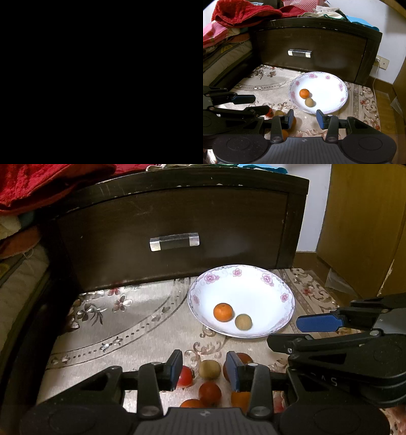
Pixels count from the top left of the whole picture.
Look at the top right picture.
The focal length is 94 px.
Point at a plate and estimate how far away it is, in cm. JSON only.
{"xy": [331, 107], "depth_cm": 25.2}
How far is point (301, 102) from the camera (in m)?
0.27
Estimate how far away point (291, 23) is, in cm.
26.2
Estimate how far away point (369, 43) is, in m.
0.21
